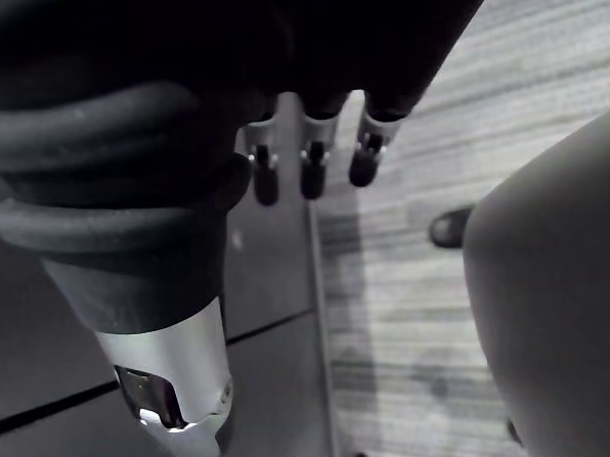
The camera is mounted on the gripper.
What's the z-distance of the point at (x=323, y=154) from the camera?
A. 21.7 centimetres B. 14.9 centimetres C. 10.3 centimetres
B.

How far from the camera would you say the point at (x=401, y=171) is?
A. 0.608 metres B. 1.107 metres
A.

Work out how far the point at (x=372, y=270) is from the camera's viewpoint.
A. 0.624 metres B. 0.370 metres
A.

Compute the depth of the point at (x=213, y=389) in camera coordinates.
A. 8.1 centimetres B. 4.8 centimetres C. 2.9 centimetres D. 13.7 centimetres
A.

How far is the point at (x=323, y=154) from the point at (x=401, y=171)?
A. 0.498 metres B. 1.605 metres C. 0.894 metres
A.

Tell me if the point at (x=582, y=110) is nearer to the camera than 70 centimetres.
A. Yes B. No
A.

